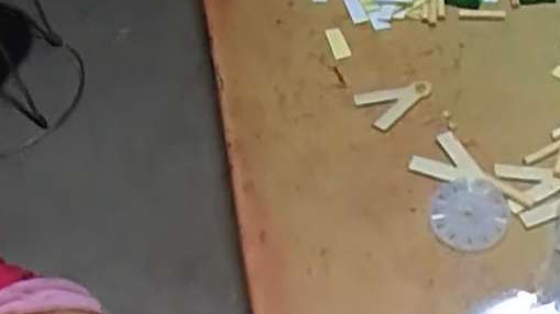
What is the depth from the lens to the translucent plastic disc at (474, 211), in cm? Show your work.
Opposite edges: (428, 214), (510, 214)
Physical size parallel to the image plane: about 4.1 cm
Apparent size = 510 - 428 = 82 px
Focal length: about 780 px
Depth = focal length * physical size / apparent size = 780 * 4.1 / 82 = 39.0 cm
